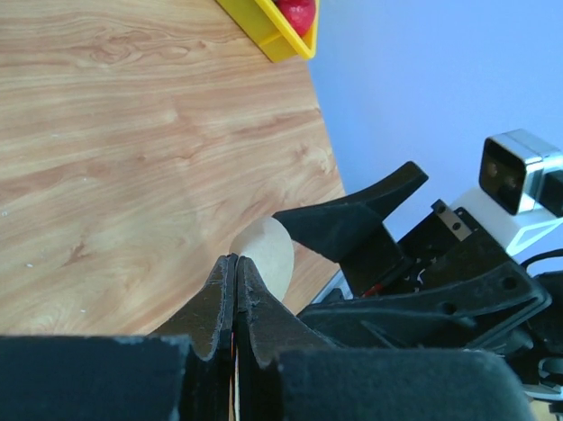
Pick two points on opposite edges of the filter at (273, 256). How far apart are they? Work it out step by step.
True size ≈ 3.3 cm
Opposite edges: (246, 228), (292, 275)
Size in the image = √((292 − 246)² + (275 − 228)²) = 66 px
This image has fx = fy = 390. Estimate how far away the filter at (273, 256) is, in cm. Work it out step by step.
Distance from the camera = focal length × true size ÷ size in the image = 390 × 3.3 ÷ 66 = 19.5 cm
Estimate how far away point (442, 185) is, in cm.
66.2
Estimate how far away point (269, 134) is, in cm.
54.4
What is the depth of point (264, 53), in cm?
56.1
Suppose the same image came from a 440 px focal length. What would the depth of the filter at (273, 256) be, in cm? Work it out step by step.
Distance from the camera = focal length × true size ÷ size in the image = 440 × 3.3 ÷ 66 = 22.0 cm
